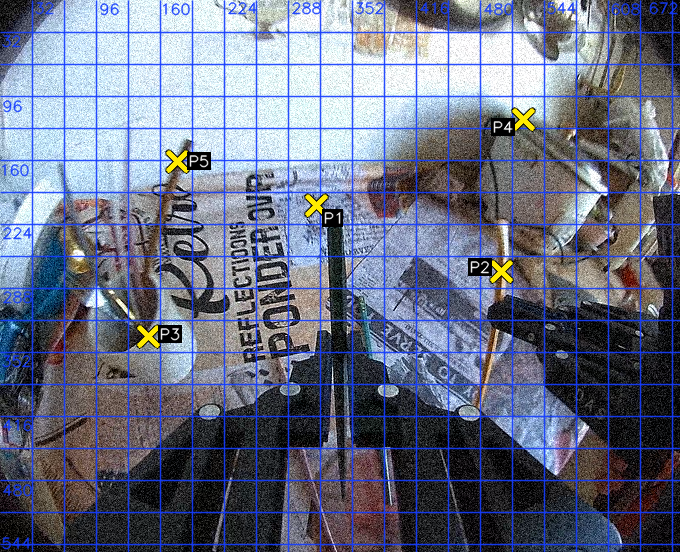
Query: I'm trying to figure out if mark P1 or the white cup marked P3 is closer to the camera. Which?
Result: the white cup marked P3
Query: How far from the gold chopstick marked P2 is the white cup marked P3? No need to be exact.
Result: around 25 centimeters
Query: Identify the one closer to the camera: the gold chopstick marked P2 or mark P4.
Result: the gold chopstick marked P2
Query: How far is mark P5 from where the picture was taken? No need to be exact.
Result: around 14 centimeters
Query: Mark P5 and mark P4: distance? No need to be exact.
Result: around 52 centimeters
